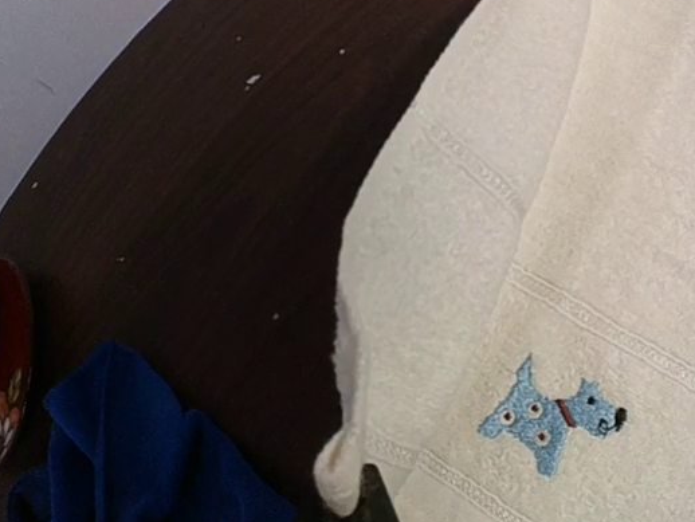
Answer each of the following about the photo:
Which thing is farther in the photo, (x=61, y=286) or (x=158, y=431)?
(x=61, y=286)

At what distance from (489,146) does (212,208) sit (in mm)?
135

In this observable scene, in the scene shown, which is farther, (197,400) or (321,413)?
(197,400)

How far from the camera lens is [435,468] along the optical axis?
14.4cm

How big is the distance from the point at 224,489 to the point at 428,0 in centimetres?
25.8

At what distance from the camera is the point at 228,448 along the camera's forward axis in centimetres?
16.6

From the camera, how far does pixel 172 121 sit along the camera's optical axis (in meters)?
0.257

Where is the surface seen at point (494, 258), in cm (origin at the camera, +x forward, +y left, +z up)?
(15.6, -5.2, 0.1)

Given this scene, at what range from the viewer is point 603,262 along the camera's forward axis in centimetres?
14.5

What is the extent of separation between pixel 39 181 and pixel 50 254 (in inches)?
3.34

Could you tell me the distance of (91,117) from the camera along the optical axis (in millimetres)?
302

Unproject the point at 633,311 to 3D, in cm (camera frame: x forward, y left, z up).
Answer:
(13.6, -10.0, -1.8)

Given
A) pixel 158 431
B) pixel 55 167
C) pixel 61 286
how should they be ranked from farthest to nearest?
1. pixel 55 167
2. pixel 61 286
3. pixel 158 431

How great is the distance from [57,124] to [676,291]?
432mm

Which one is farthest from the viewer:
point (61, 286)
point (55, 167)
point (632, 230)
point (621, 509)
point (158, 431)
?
point (55, 167)

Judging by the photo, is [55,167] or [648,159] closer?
[648,159]

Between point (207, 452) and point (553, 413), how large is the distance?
5.21 inches

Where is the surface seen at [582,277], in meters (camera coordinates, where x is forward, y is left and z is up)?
(0.147, -0.084, -0.006)

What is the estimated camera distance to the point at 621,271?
14.2 cm

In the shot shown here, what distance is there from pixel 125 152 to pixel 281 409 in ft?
0.657

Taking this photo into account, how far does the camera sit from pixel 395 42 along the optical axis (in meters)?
0.215

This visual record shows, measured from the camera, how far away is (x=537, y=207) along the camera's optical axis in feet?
0.530

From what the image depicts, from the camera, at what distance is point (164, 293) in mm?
212
